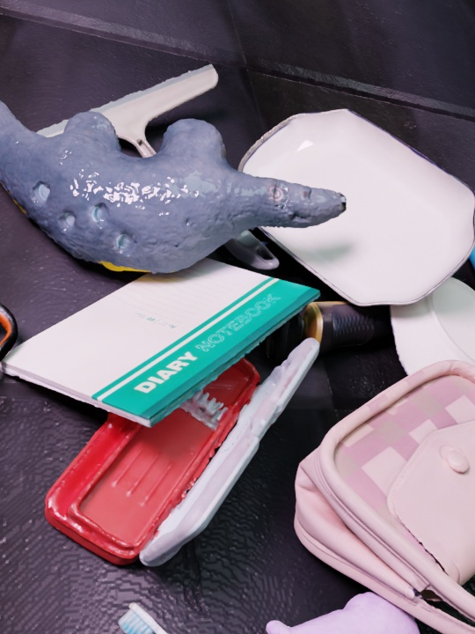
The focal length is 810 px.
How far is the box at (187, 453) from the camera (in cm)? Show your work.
Edges: (308, 338), (126, 564)
Actual size across the view ≈ 20.5 cm
Apparent size = √((308 - 126)² + (564 - 338)²) = 290 px
Distance from the camera = focal length × actual size / apparent size = 810 × 20.5 / 290 = 57.3 cm
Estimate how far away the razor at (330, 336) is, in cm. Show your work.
Edges: (263, 343), (389, 317)
Actual size across the view ≈ 11.8 cm
Apparent size = √((389 - 263)² + (343 - 317)²) = 129 px
Distance from the camera = focal length × actual size / apparent size = 810 × 11.8 / 129 = 74.1 cm
